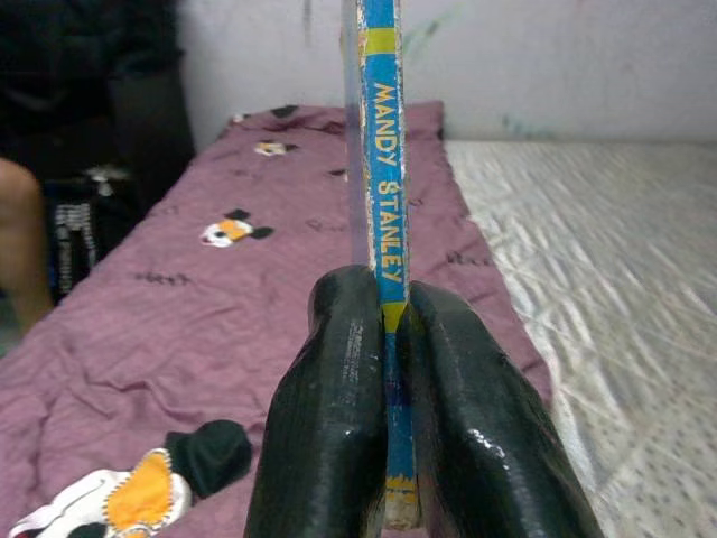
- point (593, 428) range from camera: 0.501 meters
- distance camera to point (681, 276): 0.751 meters
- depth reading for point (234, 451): 0.440 meters
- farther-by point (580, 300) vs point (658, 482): 0.249 meters
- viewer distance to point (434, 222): 0.873 meters
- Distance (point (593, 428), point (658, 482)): 0.074 meters
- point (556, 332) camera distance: 0.637 meters
